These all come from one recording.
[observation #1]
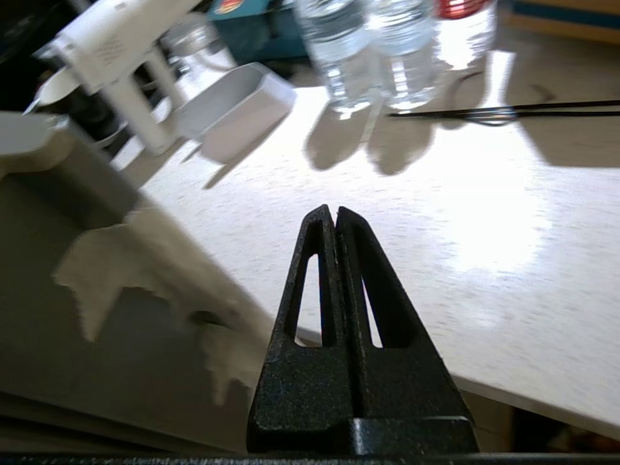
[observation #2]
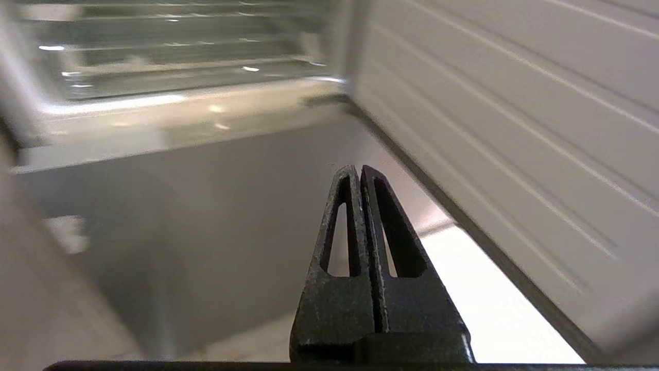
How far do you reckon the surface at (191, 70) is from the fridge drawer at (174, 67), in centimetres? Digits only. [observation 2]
2.7
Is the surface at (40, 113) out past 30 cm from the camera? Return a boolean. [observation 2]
true
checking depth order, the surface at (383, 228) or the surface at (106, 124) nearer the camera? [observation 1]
surface at (383, 228)
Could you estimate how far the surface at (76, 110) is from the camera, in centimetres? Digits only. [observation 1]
63.9
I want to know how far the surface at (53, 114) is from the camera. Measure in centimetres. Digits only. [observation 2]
49.1
